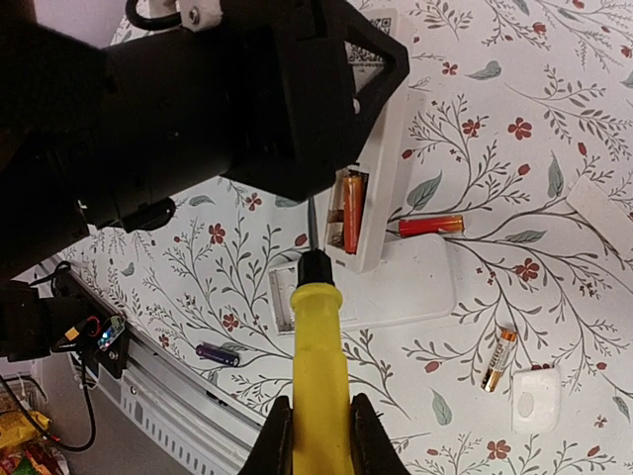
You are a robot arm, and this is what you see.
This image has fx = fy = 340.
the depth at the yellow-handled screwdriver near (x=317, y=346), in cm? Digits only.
9.7
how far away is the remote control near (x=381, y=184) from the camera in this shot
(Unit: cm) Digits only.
17.1
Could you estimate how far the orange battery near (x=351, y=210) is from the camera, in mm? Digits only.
178
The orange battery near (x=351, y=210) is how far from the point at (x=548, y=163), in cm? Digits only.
14.2
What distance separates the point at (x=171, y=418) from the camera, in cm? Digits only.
29.9
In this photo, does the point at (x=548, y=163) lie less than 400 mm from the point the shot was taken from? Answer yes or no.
yes
